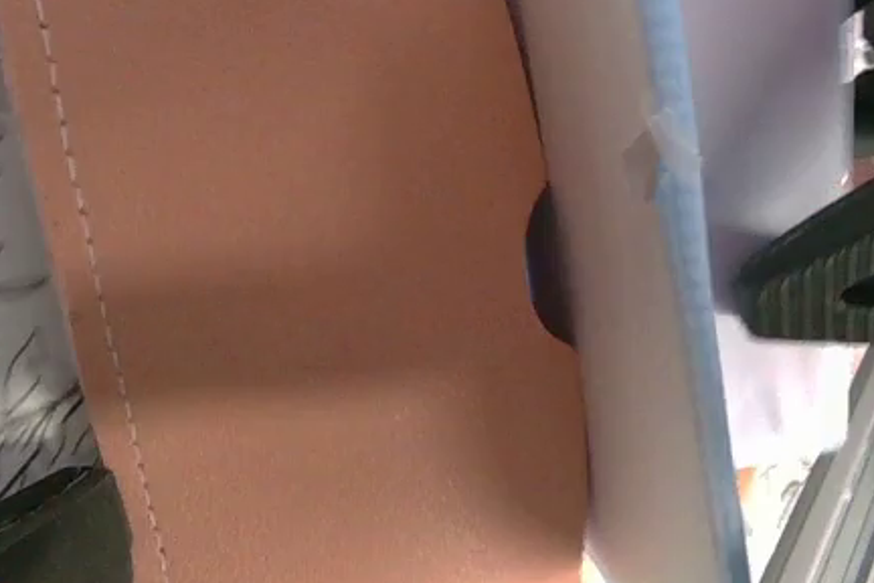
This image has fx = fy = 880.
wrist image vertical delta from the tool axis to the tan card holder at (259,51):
up: 0.046 meters
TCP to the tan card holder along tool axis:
0.022 meters
